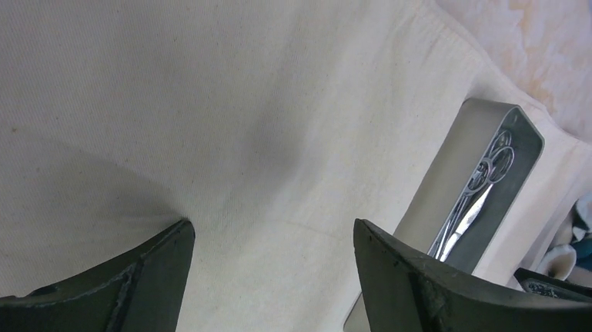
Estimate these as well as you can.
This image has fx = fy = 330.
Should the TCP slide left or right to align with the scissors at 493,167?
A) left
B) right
B

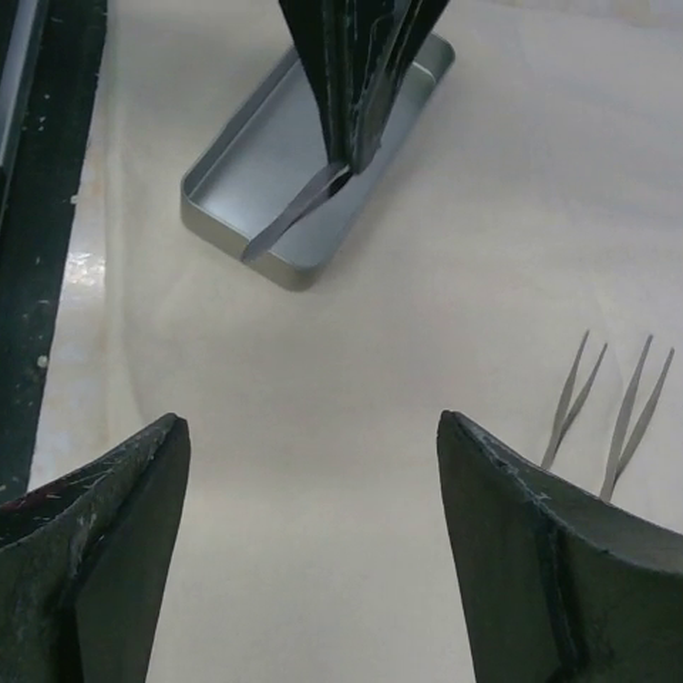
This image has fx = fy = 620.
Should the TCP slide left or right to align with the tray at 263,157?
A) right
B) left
B

